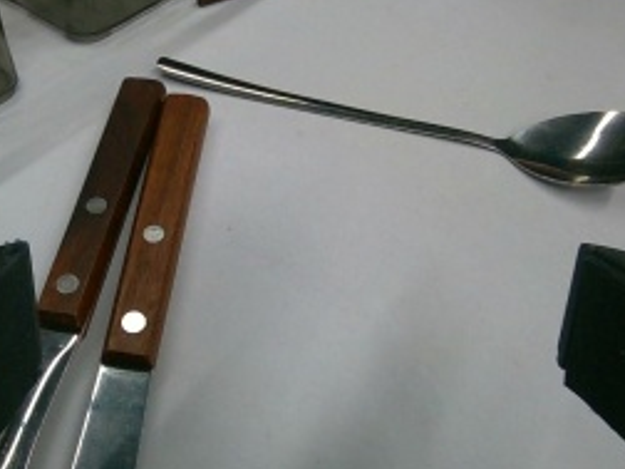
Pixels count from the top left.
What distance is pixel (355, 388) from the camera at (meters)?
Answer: 0.144 meters
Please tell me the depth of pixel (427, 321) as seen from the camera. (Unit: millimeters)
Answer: 161 millimeters
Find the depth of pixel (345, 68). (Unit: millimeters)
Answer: 227 millimeters
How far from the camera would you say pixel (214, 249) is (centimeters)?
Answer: 16.1 centimeters
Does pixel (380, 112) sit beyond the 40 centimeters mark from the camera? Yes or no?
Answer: No
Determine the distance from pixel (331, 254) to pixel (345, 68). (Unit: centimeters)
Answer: 9.6 centimeters
